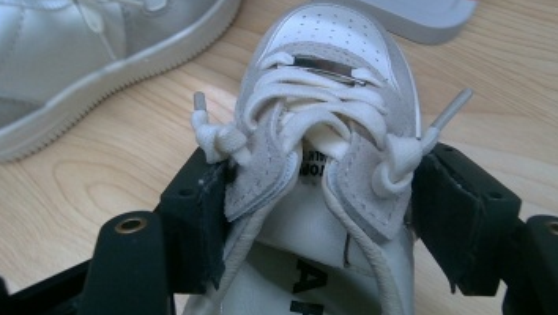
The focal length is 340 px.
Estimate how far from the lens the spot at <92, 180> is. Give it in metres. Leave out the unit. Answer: 0.163
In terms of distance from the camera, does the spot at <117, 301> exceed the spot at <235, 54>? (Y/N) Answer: N.
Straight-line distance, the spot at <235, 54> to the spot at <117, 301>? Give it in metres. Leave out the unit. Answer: 0.155
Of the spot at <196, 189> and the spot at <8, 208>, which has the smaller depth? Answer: spot at <196, 189>
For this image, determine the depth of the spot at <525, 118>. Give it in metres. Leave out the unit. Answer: 0.160
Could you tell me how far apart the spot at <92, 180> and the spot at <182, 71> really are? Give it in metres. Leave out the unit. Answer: 0.070
